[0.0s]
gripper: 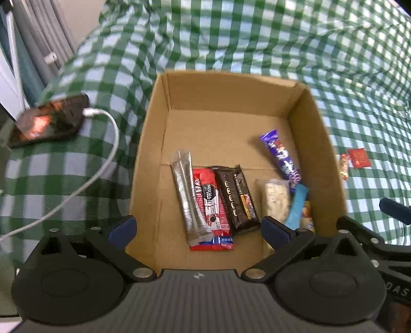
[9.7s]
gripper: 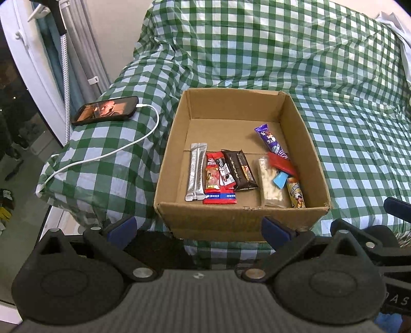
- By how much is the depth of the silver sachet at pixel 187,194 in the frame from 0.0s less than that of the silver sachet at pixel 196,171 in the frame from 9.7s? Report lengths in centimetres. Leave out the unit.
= 11.2
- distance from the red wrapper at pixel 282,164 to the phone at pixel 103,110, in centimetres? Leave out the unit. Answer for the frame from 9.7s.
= 41.7
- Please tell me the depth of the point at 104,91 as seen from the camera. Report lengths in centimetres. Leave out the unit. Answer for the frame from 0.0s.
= 27.4
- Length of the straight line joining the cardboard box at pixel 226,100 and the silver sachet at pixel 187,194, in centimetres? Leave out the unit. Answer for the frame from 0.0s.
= 20.3
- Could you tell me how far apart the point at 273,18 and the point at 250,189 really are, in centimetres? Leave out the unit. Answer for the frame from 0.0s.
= 51.0
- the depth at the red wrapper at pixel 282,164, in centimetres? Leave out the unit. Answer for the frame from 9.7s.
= 38.9
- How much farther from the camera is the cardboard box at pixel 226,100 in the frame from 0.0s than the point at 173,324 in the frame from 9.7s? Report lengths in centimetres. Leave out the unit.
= 32.5
